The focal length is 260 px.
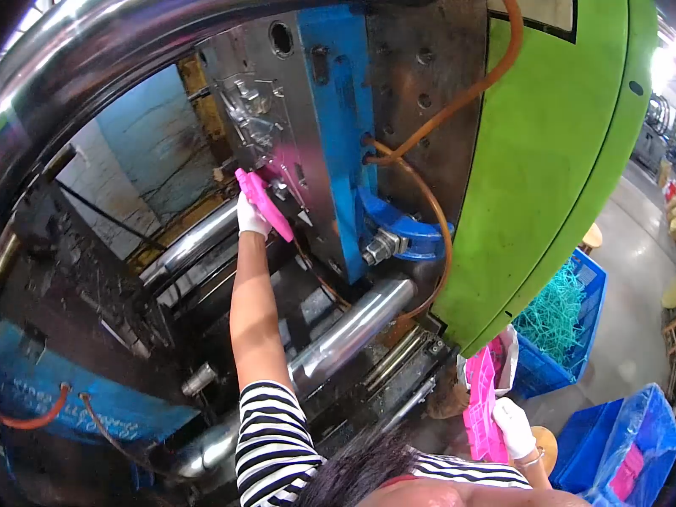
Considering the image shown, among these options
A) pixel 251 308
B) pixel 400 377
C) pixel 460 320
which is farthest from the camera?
pixel 400 377

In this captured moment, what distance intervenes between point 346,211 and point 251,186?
213 millimetres

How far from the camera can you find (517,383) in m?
1.096

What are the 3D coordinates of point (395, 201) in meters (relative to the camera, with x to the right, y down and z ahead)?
(0.099, -0.090, 0.441)

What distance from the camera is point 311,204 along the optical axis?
47.2cm

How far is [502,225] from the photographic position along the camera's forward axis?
0.290 meters

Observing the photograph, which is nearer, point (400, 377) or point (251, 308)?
point (251, 308)

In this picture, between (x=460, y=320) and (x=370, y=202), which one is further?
(x=460, y=320)

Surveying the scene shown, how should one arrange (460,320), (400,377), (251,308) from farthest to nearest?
(400,377)
(460,320)
(251,308)

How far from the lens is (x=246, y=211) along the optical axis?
0.510 meters

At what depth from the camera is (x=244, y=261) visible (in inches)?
17.84

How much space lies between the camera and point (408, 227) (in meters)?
0.368

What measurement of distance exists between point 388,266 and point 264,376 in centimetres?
38.7

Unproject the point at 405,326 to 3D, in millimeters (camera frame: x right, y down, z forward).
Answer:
(189, 206, 707)

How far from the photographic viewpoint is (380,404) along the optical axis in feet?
1.918

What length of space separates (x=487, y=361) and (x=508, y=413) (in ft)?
0.375

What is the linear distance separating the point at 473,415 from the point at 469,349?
278 mm

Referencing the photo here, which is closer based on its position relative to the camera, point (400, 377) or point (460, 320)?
point (460, 320)

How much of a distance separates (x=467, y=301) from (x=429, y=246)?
172 millimetres

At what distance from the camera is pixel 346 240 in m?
0.486

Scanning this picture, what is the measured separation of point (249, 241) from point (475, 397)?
491mm

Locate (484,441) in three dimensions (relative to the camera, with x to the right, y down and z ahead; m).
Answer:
(0.238, 0.307, 0.295)

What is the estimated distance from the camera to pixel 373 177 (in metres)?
0.424
